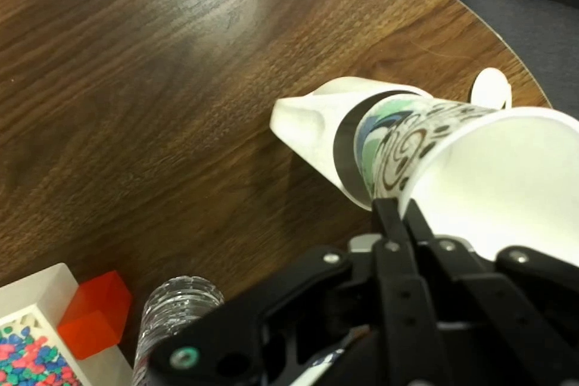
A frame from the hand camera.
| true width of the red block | 61 mm |
